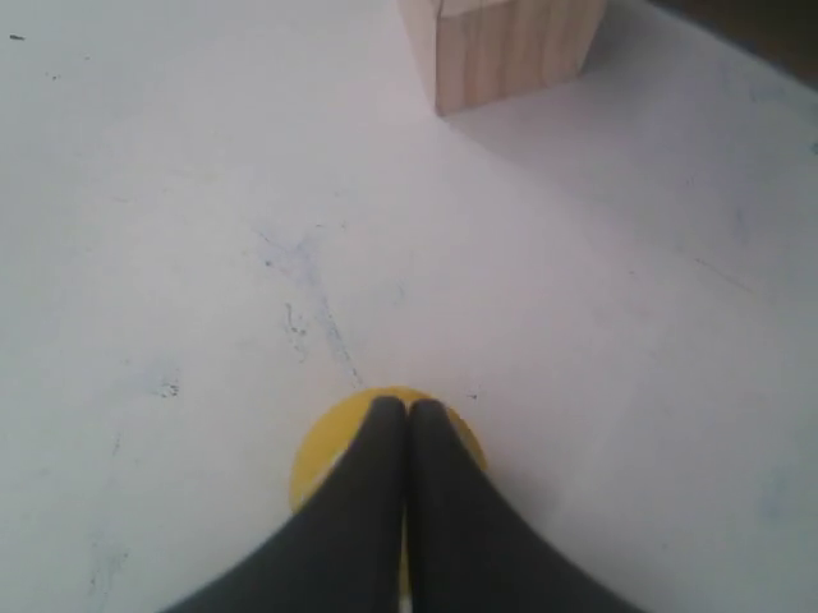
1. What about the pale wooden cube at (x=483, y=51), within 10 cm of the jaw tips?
No
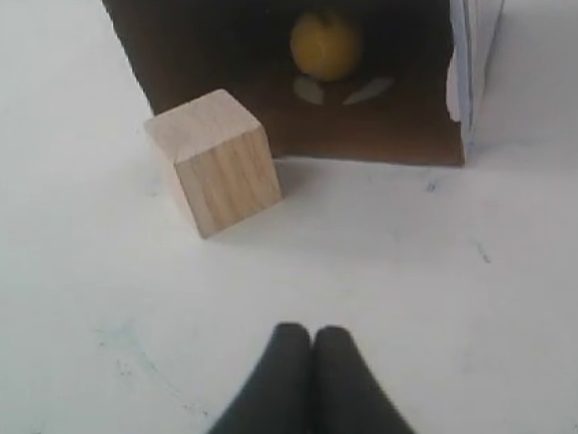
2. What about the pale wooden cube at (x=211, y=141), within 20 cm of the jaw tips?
No
